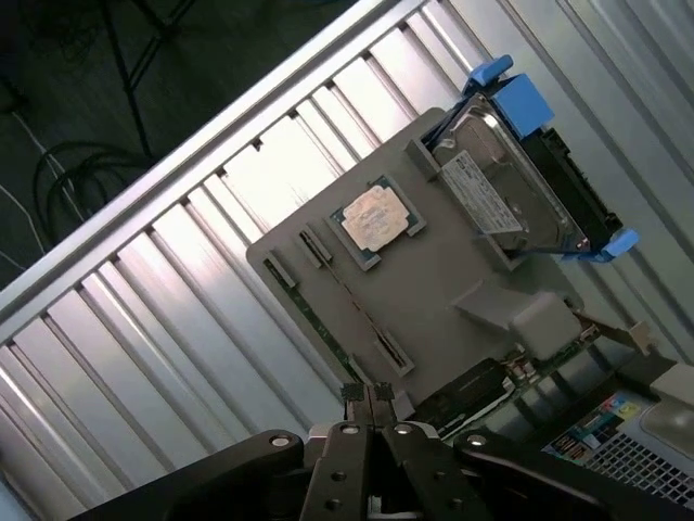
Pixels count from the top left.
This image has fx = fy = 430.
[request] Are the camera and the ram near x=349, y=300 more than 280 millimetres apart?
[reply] Yes.
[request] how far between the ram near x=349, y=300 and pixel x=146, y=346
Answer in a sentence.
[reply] It comes to 183 millimetres.
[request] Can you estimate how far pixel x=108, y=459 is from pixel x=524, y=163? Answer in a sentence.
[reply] The distance is about 409 millimetres.
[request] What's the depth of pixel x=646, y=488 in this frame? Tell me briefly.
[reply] 267 millimetres.
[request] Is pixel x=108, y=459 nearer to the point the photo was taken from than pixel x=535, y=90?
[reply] No.
